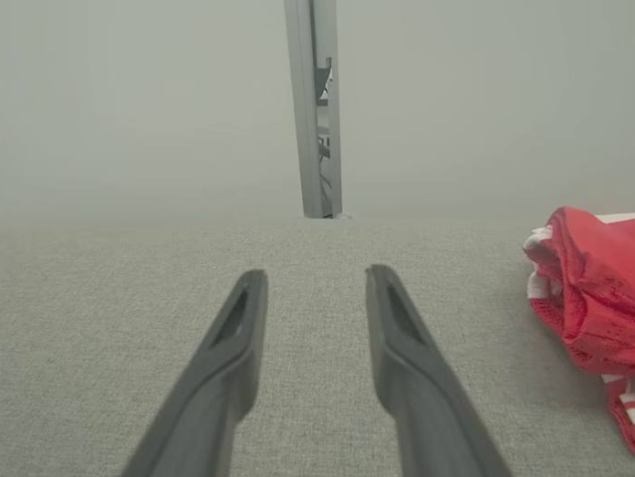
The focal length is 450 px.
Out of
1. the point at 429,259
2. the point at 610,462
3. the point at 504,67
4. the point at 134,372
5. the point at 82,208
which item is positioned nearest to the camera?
the point at 610,462

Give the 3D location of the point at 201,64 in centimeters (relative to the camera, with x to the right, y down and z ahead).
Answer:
(-18.3, -27.2, 70.3)

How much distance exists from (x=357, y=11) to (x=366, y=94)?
0.117 metres

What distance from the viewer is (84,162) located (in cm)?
79.3

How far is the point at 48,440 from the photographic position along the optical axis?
0.779ft

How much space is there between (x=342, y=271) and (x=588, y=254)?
7.44 inches

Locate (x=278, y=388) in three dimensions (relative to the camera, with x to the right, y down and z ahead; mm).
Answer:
(-23, 87, 258)

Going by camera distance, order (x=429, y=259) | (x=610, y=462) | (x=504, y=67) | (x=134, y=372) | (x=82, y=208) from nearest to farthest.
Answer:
(x=610, y=462) < (x=134, y=372) < (x=429, y=259) < (x=504, y=67) < (x=82, y=208)

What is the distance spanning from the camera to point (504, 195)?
73.7 centimetres

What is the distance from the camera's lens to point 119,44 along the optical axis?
701mm

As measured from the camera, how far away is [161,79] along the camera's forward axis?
71.7 centimetres

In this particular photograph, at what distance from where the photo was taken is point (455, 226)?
0.445 metres

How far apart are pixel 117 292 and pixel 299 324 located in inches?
6.46

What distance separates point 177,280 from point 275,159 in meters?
0.413

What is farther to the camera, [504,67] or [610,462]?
[504,67]

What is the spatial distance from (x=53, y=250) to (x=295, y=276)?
0.892ft

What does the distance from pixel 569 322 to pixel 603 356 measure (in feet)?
0.070

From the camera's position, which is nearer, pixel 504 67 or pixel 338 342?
pixel 338 342

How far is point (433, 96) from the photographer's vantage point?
2.254ft

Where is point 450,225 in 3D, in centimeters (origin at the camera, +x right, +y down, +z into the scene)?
(13.0, -1.3, 44.6)

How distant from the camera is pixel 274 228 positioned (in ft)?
1.528

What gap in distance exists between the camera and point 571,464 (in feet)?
0.687

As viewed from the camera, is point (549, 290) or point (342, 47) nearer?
point (549, 290)
